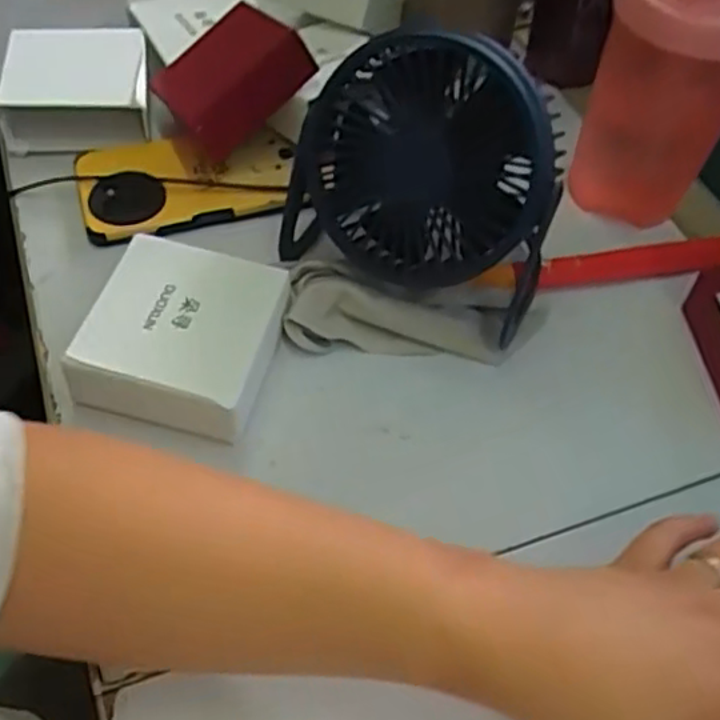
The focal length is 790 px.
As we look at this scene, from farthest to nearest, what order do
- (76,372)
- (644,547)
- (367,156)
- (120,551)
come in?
(367,156) > (76,372) > (644,547) > (120,551)

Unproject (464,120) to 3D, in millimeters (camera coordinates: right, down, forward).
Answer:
(53, -121, 400)

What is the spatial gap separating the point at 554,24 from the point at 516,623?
47.8 centimetres

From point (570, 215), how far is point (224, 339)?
0.254 m

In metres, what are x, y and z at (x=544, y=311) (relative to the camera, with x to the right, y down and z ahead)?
(0.108, -0.029, 0.468)

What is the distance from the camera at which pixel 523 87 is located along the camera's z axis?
1.256 feet

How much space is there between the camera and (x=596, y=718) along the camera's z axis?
0.266 m

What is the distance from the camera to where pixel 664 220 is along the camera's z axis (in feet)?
1.739

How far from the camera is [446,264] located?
17.23 inches

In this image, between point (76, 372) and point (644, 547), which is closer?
point (644, 547)

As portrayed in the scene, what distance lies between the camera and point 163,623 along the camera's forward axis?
0.281m

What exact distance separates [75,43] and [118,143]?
0.105 m

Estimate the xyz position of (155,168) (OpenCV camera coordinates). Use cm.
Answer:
(-13.2, -12.3, 50.0)

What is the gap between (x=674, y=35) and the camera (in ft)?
1.339

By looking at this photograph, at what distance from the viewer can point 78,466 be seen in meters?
0.277

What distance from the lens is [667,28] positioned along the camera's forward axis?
40.8cm

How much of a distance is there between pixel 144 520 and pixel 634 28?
1.160 feet

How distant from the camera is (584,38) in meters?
0.574

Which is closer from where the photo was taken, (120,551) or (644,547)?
(120,551)

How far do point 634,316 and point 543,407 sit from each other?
8.8 cm

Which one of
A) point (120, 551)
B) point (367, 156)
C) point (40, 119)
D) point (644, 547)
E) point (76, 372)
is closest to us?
point (120, 551)

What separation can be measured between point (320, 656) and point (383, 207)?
0.807ft

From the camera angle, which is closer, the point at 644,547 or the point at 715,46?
the point at 644,547
